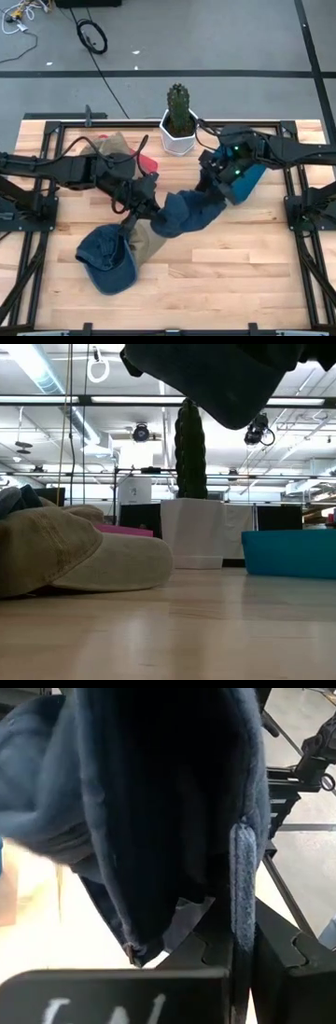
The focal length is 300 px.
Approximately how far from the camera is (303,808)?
2297 millimetres

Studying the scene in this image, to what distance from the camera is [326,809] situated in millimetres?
2357

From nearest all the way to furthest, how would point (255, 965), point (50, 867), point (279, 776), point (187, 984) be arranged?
point (187, 984)
point (255, 965)
point (50, 867)
point (279, 776)

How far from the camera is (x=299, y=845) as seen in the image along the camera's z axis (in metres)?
1.975

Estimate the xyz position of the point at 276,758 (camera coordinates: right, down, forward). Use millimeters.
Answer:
(1025, -921, 2738)

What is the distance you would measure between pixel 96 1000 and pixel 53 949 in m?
0.367

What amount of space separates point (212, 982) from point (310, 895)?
6.127ft

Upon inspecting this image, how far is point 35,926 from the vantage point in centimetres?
38.5

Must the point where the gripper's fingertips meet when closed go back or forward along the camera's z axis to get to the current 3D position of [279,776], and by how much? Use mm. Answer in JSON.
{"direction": "forward", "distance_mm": 620}

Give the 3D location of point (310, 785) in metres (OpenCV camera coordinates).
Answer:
(0.366, -0.182, 0.735)

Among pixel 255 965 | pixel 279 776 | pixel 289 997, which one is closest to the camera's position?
pixel 289 997

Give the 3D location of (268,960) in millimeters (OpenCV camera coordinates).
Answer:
(24, 25, 68)

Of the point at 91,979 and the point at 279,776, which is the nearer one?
the point at 91,979

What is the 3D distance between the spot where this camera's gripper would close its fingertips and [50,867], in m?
0.386

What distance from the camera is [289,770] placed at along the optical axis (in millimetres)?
752

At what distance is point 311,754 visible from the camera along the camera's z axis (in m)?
0.684

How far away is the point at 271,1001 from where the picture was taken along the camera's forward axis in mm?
67

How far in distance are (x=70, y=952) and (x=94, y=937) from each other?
3.2cm

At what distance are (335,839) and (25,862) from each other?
2199 mm

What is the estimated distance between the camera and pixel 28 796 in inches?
4.92

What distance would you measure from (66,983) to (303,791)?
81.1cm

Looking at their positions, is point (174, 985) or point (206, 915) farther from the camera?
point (206, 915)

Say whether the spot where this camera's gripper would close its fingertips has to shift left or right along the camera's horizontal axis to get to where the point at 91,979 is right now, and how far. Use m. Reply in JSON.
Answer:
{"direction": "left", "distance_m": 0.034}

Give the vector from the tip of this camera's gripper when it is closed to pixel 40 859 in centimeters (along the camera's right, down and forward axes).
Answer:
(-20.2, -1.5, 34.5)

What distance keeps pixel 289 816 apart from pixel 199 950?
7.653ft

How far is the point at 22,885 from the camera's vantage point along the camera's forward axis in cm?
41.9

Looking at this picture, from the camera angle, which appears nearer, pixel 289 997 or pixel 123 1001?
pixel 123 1001
